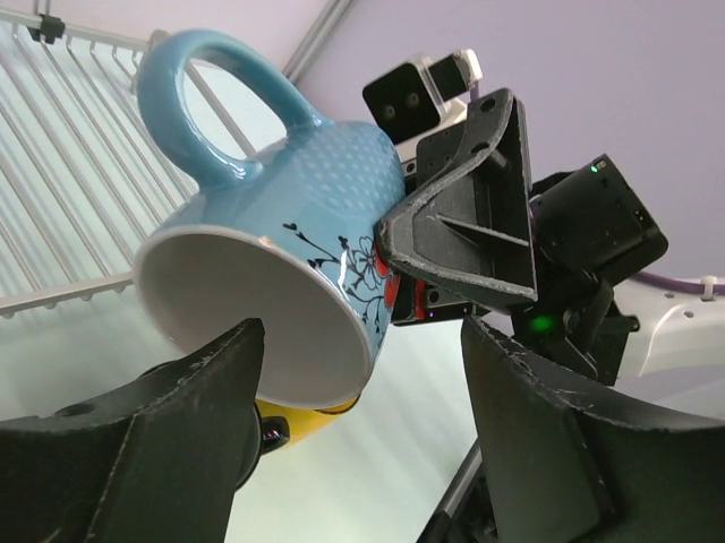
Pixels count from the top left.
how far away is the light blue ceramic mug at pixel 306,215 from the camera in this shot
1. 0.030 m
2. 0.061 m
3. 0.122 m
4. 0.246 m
3. 0.122 m

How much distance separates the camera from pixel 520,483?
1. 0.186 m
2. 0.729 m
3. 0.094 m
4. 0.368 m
3. 0.094 m

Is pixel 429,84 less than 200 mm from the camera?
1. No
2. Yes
1. No

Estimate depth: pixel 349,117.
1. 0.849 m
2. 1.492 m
1. 0.849 m

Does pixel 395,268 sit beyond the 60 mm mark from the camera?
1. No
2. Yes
2. Yes

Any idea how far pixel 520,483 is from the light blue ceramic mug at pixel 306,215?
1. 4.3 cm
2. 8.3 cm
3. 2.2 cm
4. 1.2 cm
2. 8.3 cm

